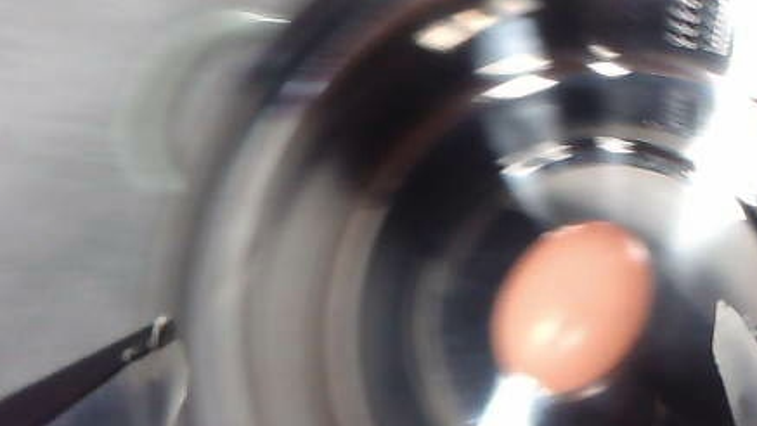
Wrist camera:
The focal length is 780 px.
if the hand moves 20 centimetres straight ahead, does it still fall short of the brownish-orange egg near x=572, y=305 nope
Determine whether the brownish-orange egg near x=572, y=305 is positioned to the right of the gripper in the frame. yep
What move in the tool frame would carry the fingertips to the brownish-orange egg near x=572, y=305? 3.5 centimetres to the right, 4.5 centimetres down and 9.1 centimetres forward
